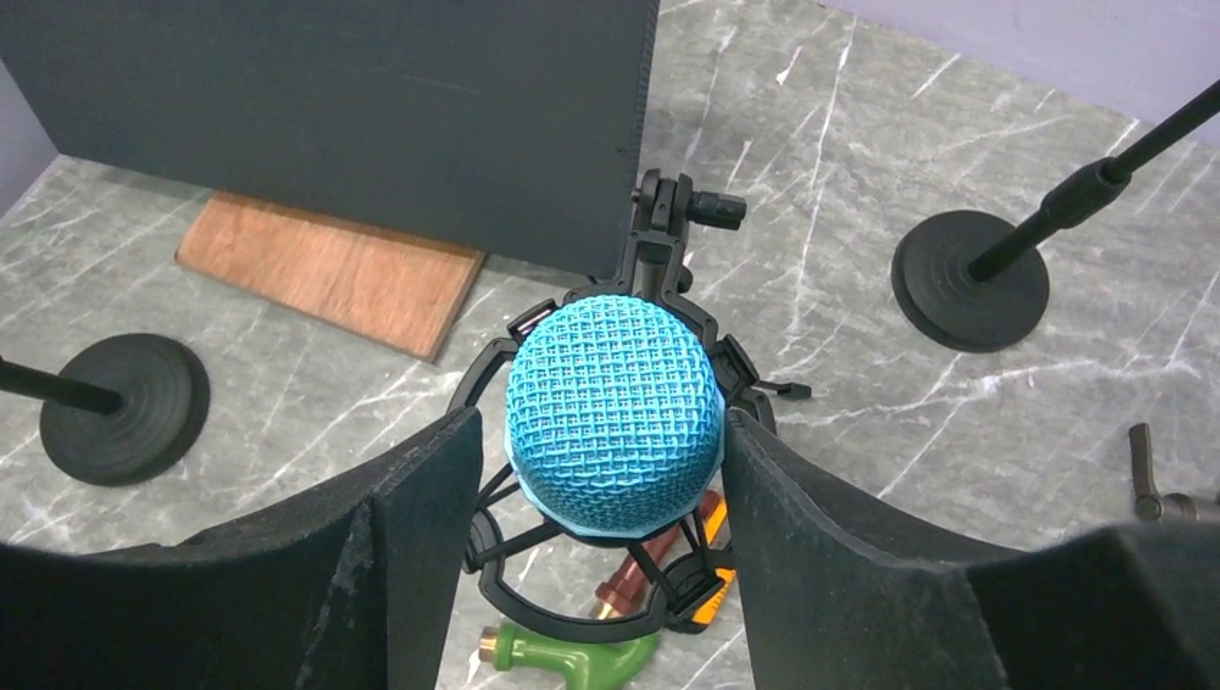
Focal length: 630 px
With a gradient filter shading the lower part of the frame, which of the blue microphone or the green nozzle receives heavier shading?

the green nozzle

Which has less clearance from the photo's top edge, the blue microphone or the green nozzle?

the blue microphone

